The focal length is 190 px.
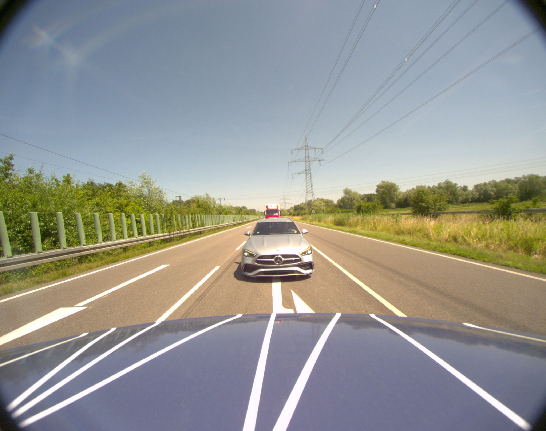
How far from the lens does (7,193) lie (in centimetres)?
647

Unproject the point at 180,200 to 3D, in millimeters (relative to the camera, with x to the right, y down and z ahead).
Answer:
(-30046, -5612, 61759)

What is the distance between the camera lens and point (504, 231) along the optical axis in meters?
7.53

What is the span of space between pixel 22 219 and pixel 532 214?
2615cm

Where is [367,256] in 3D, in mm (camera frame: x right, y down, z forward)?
(3611, 1480, 7417)

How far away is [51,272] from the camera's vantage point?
5981 mm

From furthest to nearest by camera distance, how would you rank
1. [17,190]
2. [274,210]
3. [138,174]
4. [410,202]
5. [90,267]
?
[274,210] → [410,202] → [138,174] → [17,190] → [90,267]

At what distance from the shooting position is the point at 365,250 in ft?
27.8

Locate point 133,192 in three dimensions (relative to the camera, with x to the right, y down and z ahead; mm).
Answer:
(-10987, -1970, 14987)

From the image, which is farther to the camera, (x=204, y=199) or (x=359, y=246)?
(x=204, y=199)

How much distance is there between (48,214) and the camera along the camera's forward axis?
7.11 m

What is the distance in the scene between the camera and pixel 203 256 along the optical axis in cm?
860

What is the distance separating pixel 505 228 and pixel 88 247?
57.7 ft

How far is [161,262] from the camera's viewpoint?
24.8 ft

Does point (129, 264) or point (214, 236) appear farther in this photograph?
point (214, 236)

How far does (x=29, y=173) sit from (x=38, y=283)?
5.98 meters

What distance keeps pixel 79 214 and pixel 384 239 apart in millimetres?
15138

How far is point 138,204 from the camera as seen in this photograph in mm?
13864

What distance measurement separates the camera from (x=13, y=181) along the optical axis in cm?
765

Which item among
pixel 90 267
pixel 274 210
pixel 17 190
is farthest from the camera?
pixel 274 210

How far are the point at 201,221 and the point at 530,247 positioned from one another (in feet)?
65.4

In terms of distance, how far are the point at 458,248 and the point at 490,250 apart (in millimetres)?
1350

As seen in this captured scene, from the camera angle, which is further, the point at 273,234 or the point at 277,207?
the point at 277,207
